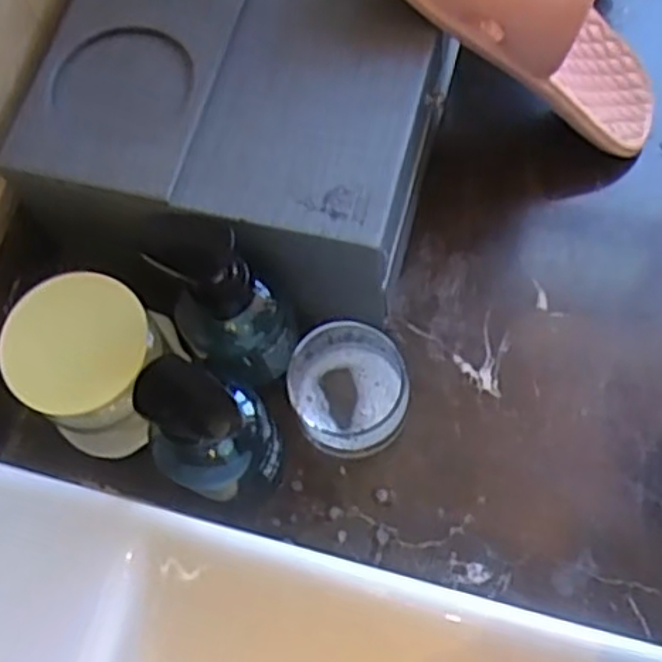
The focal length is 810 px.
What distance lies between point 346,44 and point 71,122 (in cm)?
17.1

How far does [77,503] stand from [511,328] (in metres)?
0.300

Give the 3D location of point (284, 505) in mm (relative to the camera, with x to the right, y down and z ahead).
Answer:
(-29, 110, 522)

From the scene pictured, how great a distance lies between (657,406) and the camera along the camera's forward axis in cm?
52.2

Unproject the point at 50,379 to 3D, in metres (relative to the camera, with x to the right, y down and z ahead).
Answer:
(-0.156, 0.026, 0.457)

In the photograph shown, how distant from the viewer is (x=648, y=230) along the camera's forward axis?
1.868 feet

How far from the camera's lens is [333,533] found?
0.512 meters

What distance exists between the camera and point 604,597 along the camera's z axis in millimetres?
485

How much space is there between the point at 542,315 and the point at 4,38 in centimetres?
37.8

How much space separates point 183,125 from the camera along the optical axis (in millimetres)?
463

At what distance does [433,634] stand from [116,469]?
0.245 m

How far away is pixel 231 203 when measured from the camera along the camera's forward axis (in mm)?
448

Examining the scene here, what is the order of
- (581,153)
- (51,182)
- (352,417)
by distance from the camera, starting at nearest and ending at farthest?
(51,182), (352,417), (581,153)

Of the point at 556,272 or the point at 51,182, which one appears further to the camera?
the point at 556,272

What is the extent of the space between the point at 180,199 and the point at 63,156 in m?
0.076

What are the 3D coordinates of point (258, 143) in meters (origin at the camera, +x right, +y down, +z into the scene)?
(-0.042, -0.108, 0.467)

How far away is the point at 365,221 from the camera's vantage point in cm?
44.1

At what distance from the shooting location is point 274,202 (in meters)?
0.449

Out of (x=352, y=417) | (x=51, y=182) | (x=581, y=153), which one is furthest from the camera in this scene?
(x=581, y=153)

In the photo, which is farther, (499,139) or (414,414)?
(499,139)

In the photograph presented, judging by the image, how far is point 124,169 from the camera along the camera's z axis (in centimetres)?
45.4

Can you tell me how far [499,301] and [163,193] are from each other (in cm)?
24.2
